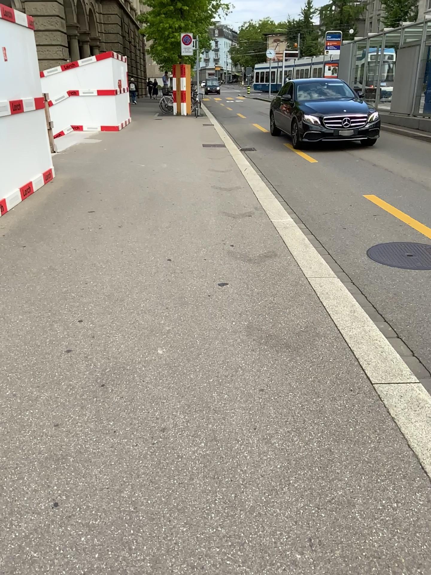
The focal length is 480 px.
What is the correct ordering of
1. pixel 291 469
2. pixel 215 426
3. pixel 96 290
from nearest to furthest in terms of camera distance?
1. pixel 291 469
2. pixel 215 426
3. pixel 96 290

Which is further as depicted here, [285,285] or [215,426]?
[285,285]

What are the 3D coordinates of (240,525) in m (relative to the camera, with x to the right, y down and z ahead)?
(0.08, 0.80, 1.60)

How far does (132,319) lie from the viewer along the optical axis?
9.70ft

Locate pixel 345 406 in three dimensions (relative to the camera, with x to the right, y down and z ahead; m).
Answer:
(0.60, 0.56, 2.21)

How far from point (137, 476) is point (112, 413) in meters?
0.40

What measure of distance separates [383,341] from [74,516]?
195 cm

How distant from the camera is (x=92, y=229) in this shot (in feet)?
15.2

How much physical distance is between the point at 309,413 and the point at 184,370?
67cm

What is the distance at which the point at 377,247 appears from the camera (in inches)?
178

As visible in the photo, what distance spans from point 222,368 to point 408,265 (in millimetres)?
2394

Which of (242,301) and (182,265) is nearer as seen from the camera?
(242,301)

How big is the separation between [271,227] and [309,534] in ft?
11.7

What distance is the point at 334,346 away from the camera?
2719 millimetres

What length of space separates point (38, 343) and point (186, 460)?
1226mm

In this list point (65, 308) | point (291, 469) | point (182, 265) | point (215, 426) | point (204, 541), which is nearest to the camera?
point (204, 541)

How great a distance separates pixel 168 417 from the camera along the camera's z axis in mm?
2105

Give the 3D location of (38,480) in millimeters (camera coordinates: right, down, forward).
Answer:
(-656, 716, 1756)

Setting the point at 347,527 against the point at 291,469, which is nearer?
the point at 347,527

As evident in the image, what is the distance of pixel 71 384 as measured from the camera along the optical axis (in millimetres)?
2314

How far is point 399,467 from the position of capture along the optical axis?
73.2 inches

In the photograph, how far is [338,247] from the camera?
14.7 feet

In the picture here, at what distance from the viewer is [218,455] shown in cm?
190
